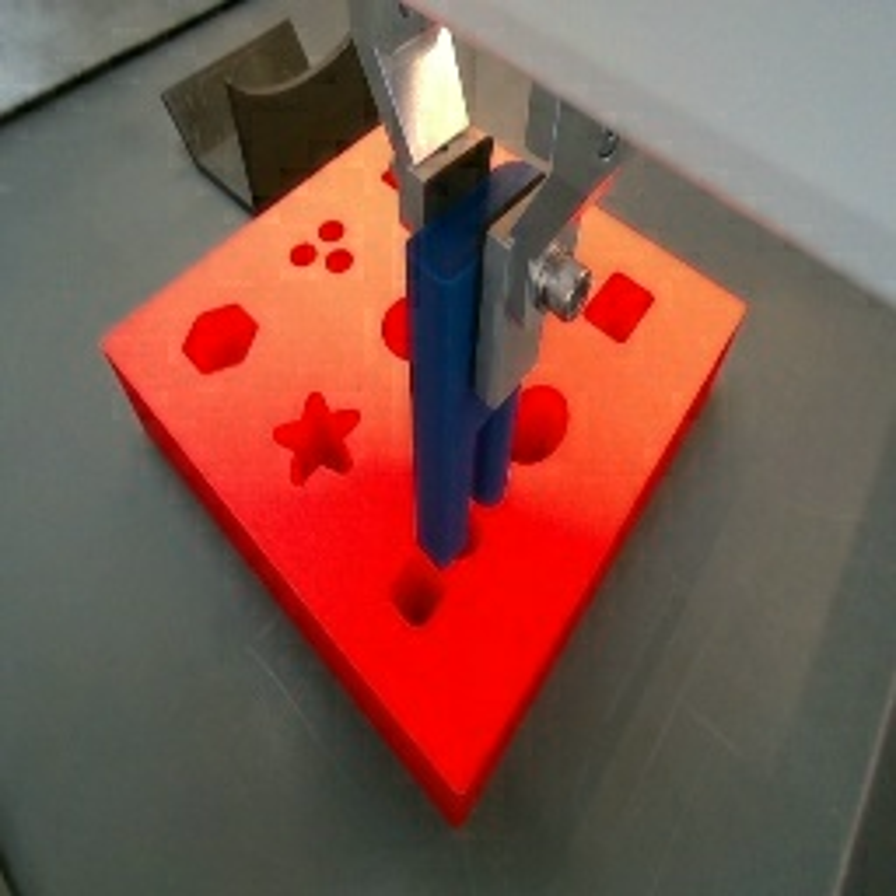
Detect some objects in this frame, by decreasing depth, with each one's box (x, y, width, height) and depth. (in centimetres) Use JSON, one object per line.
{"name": "dark metal bracket", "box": [161, 21, 217, 193], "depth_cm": 34.6}
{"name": "red shape sorter board", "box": [105, 133, 637, 689], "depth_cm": 25.2}

